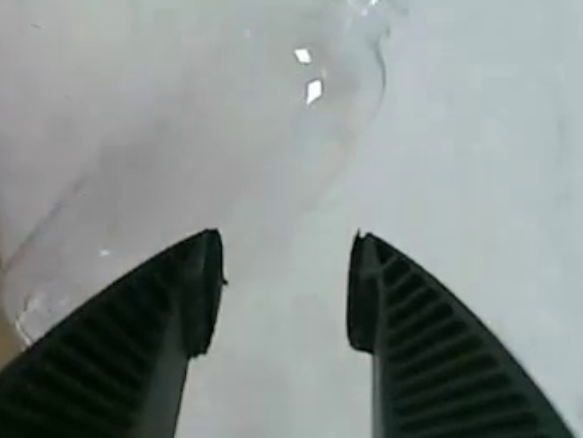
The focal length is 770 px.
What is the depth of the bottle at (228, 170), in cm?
20.6
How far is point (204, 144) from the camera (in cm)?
20.4
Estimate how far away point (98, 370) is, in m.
0.100
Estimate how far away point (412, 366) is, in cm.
10.4
